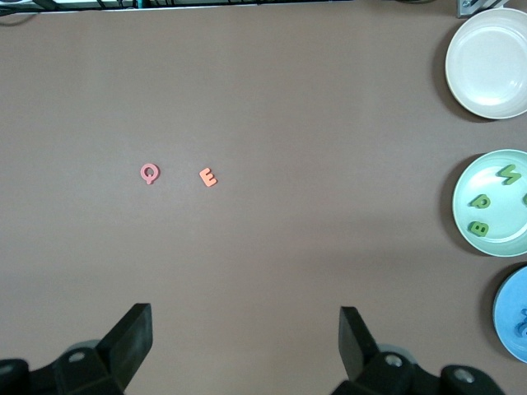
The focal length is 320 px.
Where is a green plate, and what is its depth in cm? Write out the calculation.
Pixel: (489, 201)
Endpoints: (489, 153), (489, 254)
Span in the image = 254 - 153 = 101 px
Actual span ≈ 18.8 cm
Depth = focal length * actual span / span in the image = 320 * 18.8 / 101 = 59.6 cm
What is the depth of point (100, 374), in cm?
9.4
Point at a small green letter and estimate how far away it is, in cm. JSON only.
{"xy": [478, 228], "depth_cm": 59.5}
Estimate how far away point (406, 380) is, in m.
0.096
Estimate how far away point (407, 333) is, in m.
0.611
